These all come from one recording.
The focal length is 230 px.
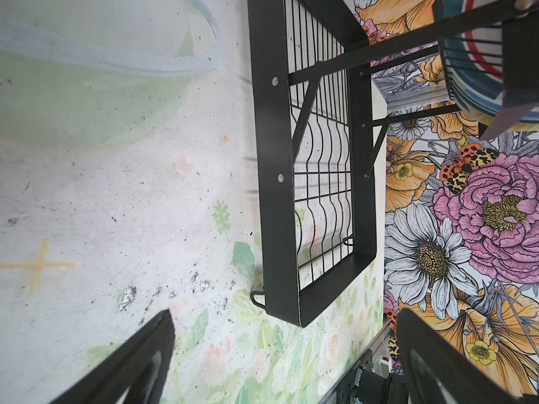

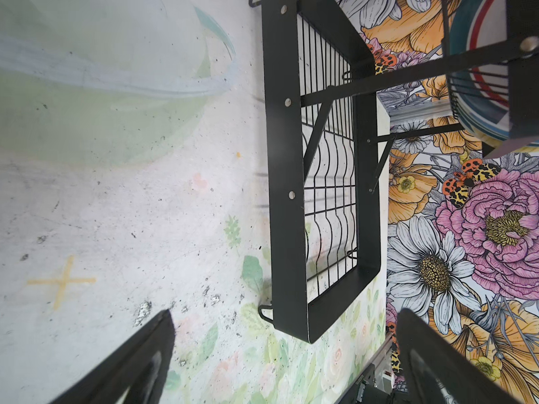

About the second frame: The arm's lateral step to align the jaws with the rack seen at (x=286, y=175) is 0.3 centimetres to the right.
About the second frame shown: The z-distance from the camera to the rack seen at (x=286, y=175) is 25.1 centimetres.
